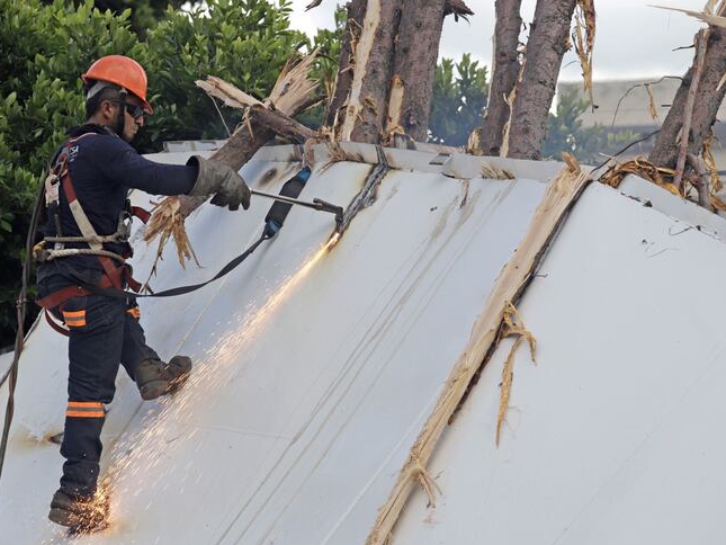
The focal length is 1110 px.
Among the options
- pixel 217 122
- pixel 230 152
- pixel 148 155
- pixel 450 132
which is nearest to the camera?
pixel 230 152

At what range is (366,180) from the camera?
15.2 feet

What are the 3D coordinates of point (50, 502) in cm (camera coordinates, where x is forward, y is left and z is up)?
(429, 122, -90)

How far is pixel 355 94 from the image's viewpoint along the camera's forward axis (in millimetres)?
6099

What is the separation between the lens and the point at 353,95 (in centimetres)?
609

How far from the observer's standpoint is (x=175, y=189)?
13.5ft

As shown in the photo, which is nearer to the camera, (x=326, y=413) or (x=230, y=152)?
(x=326, y=413)

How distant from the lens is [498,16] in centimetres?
700

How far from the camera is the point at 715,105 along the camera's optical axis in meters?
4.55

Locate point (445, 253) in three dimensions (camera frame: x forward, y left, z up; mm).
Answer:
(3889, -288, 65)

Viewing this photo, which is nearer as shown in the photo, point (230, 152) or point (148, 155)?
point (230, 152)

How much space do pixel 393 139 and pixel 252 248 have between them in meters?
1.09

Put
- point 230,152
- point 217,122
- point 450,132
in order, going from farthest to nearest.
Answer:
point 450,132 → point 217,122 → point 230,152

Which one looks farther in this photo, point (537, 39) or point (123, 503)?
point (537, 39)

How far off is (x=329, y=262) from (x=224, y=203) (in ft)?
1.57

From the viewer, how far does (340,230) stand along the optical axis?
4494 mm

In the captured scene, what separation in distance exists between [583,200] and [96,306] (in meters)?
1.89

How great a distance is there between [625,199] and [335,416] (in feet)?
3.78

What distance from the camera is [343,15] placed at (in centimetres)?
978

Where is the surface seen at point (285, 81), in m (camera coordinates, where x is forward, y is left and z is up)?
(5.49, 0.39, 0.95)

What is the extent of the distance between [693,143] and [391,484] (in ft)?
7.07

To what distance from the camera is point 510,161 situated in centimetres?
391

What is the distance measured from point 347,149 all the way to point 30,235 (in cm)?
144
